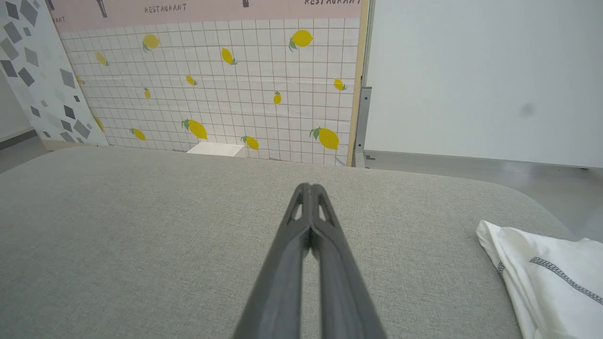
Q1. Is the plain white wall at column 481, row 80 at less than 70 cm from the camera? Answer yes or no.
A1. no

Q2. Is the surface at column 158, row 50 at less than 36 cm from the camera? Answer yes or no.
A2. no

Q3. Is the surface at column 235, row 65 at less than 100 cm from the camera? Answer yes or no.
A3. yes

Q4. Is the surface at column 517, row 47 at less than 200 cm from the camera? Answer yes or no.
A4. yes

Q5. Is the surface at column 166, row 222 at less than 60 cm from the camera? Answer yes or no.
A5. yes

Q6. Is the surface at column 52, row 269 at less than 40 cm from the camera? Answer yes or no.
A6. yes

